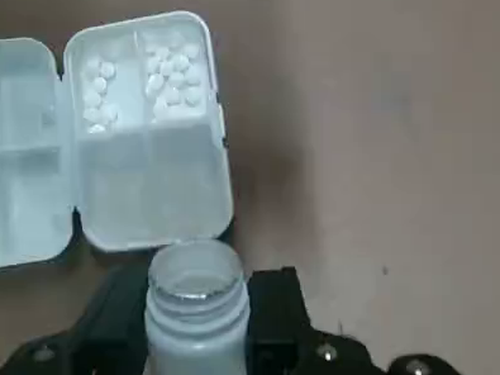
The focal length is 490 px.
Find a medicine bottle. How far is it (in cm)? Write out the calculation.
Location: (193, 299)
Endpoints: (148, 342), (245, 337)
Apparent span = √((245 - 148)² + (342 - 337)²) = 97 px
Actual span ≈ 2.4 cm
Distance from the camera = focal length · actual span / apparent span = 490 · 2.4 / 97 = 12.1 cm
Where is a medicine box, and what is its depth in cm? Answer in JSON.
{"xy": [146, 133], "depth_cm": 23.6}
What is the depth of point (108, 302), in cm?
12.3
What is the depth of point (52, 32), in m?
0.26
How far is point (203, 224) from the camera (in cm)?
22.8
